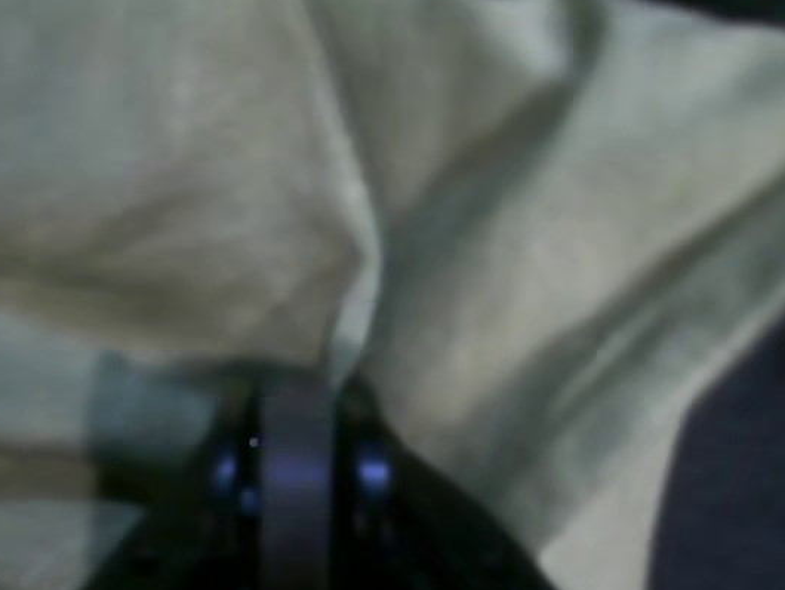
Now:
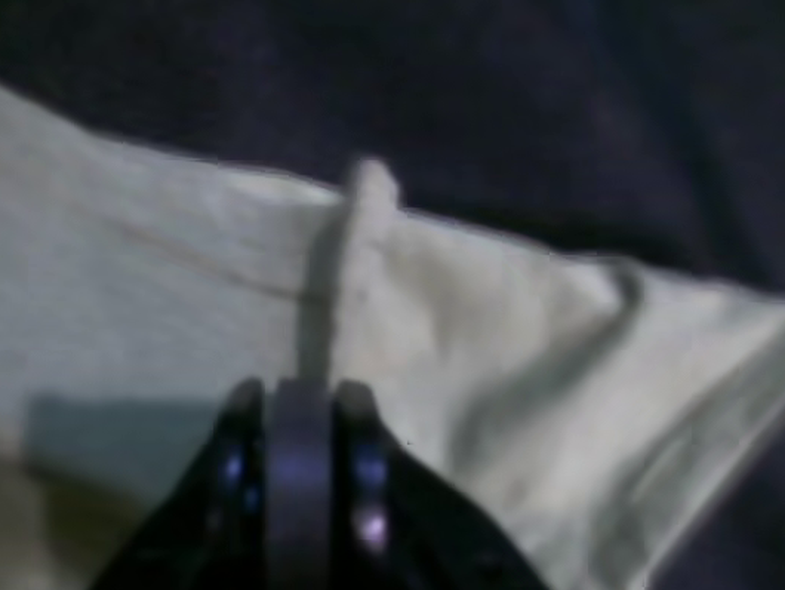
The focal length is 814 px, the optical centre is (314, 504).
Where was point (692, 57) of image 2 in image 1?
out of view
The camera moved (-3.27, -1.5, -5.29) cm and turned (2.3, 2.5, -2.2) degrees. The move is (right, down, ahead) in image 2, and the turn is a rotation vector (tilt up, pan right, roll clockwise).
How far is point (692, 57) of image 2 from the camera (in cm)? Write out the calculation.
Same point in image 1: out of view, so can't triangulate
Depth by eye ≈ 17.0 cm
